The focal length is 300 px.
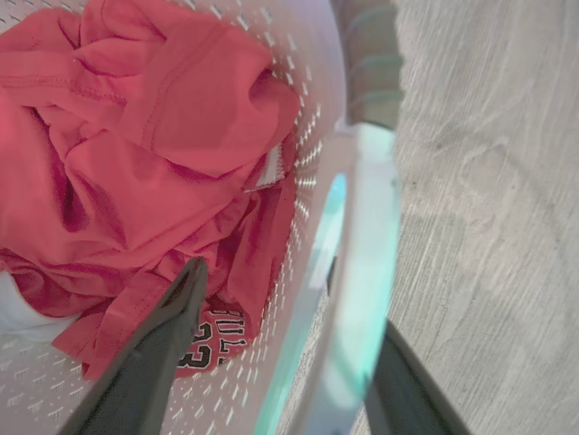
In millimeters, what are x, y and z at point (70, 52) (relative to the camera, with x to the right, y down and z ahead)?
(-107, -81, 134)

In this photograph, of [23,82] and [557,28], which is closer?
[23,82]

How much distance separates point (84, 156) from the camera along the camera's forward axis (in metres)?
0.135

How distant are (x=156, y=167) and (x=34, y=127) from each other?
71 mm

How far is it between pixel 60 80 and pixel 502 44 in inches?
11.30

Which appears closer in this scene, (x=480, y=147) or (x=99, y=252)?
(x=99, y=252)

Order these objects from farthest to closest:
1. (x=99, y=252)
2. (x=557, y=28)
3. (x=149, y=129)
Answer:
(x=557, y=28)
(x=99, y=252)
(x=149, y=129)

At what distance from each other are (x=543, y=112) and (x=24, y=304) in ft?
1.212

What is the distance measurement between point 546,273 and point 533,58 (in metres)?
0.162

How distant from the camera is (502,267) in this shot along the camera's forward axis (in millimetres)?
246

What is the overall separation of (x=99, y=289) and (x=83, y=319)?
27mm

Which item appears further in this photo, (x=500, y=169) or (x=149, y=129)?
(x=500, y=169)

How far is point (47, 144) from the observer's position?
141 mm

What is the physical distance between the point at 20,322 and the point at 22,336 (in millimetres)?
16

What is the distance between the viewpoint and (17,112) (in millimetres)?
137

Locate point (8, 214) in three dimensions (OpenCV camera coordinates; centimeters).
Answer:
(-14.6, -0.2, 14.0)

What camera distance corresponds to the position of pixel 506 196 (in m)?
0.239

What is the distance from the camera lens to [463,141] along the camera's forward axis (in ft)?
0.768

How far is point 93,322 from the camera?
16.3 centimetres

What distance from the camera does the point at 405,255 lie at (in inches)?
9.64

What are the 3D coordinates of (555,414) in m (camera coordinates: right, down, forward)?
(0.223, 0.165, 0.257)

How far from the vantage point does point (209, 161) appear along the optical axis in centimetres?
13.1

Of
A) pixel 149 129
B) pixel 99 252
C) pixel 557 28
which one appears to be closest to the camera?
pixel 149 129
